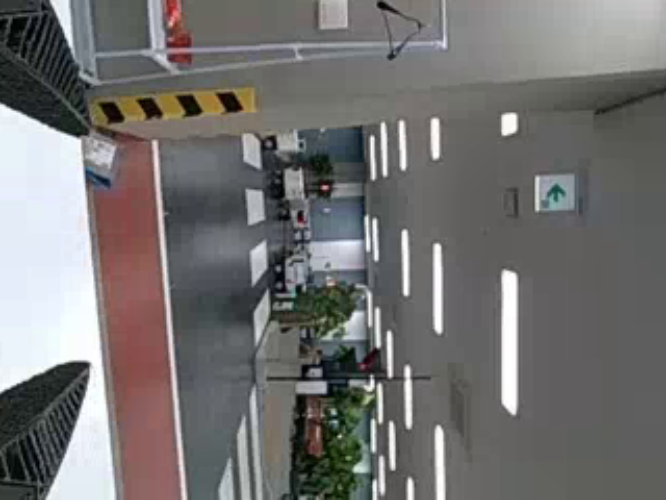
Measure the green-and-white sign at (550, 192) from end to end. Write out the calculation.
True span ≈ 23.0 cm
Opposite edges: (535, 192), (575, 192)
Span in the image = 575 - 535 = 40 px
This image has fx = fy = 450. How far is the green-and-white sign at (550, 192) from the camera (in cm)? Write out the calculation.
Depth = focal length * true span / span in the image = 450 * 23.0 / 40 = 258.8 cm
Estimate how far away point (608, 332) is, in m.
2.576
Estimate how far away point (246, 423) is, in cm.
578.6
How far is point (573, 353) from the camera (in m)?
2.961
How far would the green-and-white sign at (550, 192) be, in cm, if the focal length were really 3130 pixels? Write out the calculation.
Depth = focal length * true span / span in the image = 3130 * 23.0 / 40 = 1799.8 cm
